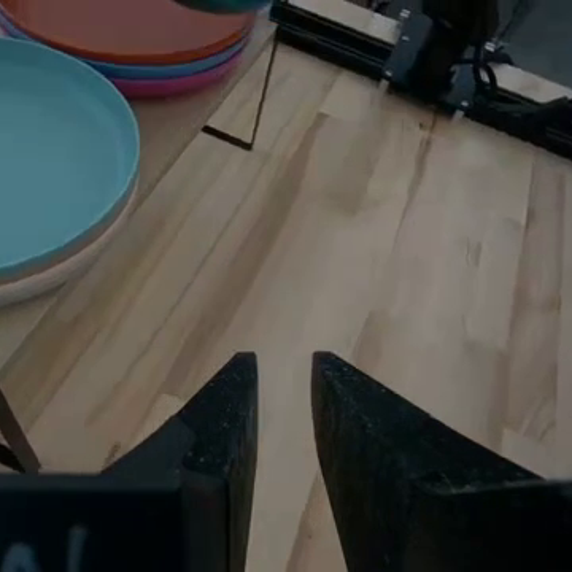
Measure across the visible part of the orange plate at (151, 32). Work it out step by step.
Physical size ~ 14.6 cm
Edge pixels: (26, 32), (247, 32)
Apparent size = 247 - 26 = 221 px
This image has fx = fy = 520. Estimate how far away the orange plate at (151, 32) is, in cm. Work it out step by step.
Depth = focal length * physical size / apparent size = 520 * 14.6 / 221 = 34.4 cm
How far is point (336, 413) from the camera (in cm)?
8.7
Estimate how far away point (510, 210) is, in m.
0.608
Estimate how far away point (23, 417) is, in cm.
37.5
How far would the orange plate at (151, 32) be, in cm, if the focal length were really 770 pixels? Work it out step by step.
Depth = focal length * physical size / apparent size = 770 * 14.6 / 221 = 50.9 cm
